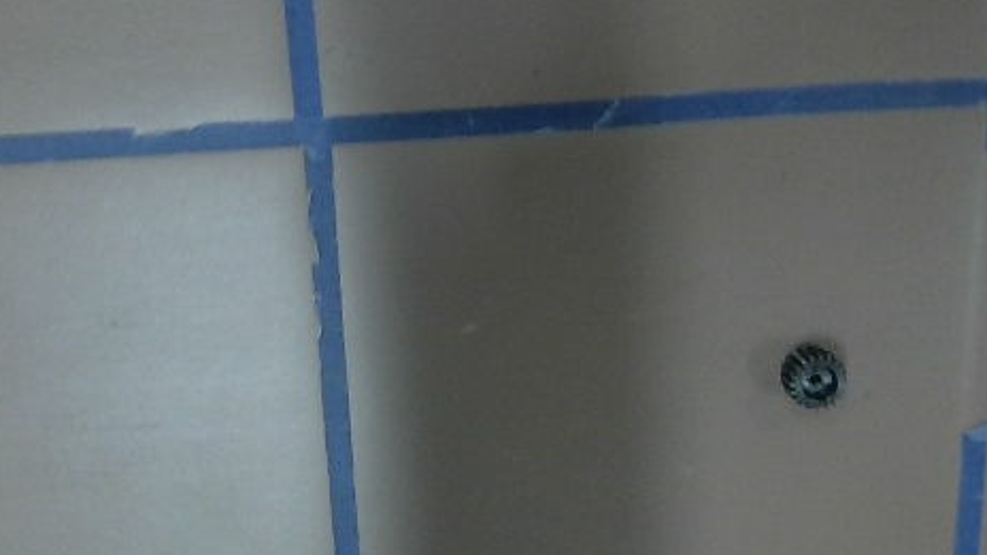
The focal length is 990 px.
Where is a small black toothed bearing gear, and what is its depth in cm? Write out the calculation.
Location: (813, 371)
Opposite edges: (781, 375), (845, 375)
Apparent span = 845 − 781 = 64 px
Real span ≈ 2.4 cm
Distance from the camera = focal length × real span / apparent span = 990 × 2.4 / 64 = 37.1 cm
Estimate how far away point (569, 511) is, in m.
0.383
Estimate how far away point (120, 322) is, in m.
0.365
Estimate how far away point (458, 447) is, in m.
0.377
